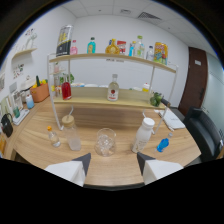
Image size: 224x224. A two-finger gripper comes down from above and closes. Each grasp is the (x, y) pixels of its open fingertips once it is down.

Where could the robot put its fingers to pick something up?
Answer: [[60, 129], [78, 124]]

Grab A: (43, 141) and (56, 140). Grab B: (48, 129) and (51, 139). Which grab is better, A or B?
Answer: B

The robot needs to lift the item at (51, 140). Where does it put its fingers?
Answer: [[46, 137], [57, 130]]

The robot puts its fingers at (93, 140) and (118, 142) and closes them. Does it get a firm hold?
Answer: Yes

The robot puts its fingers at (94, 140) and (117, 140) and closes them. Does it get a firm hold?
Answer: Yes

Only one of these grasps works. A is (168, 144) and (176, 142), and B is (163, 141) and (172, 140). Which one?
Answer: B

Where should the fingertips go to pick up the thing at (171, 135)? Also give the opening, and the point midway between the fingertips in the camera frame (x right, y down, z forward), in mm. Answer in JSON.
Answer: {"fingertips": [[163, 137], [170, 142]], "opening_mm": 39, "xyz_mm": [227, 111, 295]}

